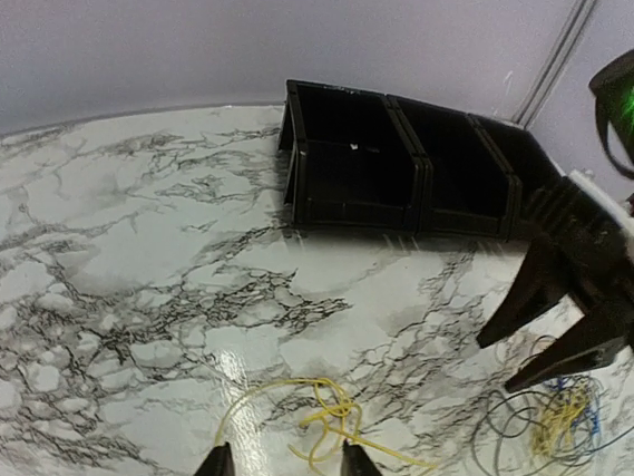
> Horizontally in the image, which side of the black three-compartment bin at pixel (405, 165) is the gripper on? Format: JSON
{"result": "left"}
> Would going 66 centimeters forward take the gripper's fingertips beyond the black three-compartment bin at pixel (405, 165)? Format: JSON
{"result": true}
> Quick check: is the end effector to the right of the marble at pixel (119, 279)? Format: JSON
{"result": true}
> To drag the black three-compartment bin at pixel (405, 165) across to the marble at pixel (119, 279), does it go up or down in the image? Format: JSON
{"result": "down"}
